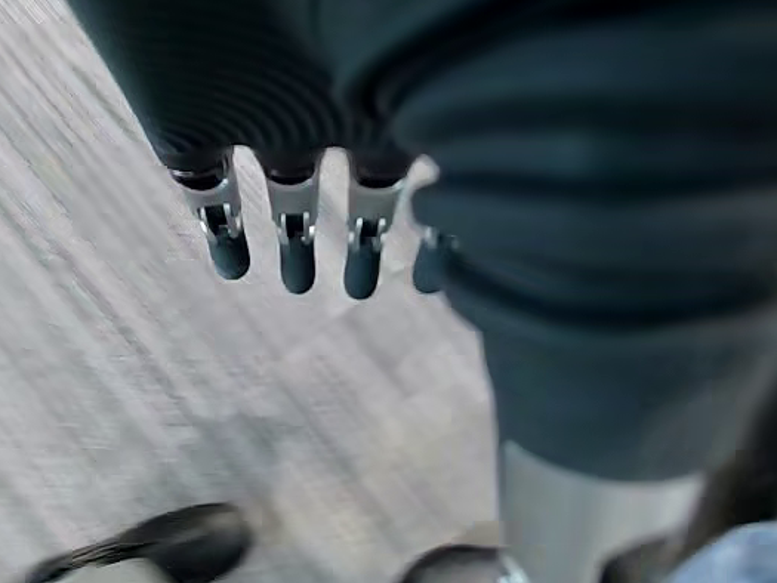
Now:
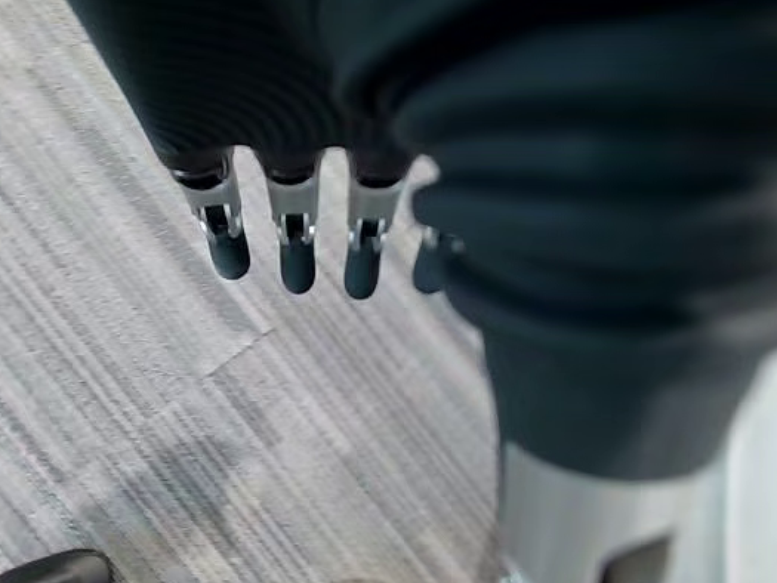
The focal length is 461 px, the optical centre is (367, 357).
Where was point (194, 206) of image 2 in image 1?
on the gripper
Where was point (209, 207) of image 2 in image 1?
on the gripper
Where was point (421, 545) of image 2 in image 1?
hidden
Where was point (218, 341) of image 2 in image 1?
hidden
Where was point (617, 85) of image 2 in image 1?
on the gripper
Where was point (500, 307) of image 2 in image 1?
on the gripper
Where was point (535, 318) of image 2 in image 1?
on the gripper
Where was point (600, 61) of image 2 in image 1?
on the gripper
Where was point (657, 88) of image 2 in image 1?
on the gripper
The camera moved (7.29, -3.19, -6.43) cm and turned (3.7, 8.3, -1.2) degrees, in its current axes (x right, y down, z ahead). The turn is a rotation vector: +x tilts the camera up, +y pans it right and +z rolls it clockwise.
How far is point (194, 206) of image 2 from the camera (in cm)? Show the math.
Match in image 1: it moves with the camera, so can't triangulate
Estimated depth: about 15.6 cm
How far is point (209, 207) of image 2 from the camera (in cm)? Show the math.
Match in image 1: it moves with the camera, so can't triangulate
Estimated depth: about 15.7 cm
